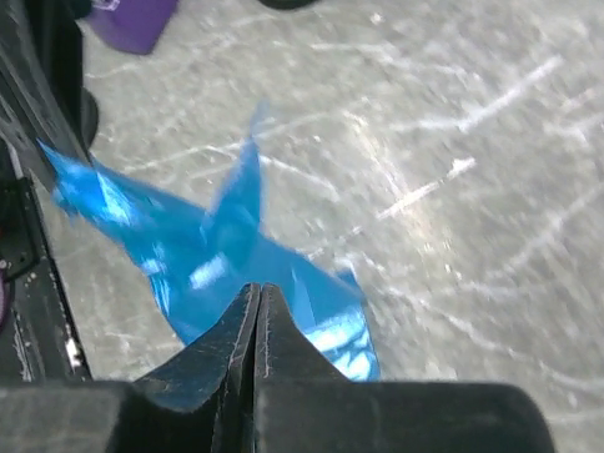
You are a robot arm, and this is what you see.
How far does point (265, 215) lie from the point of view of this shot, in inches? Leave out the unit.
18.9
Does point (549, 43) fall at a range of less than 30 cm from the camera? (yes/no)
No.
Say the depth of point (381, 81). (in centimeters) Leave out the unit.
47.8
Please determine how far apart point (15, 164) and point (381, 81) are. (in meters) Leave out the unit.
0.456
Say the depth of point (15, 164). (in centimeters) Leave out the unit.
59.8
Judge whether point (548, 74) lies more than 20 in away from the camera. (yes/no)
No.
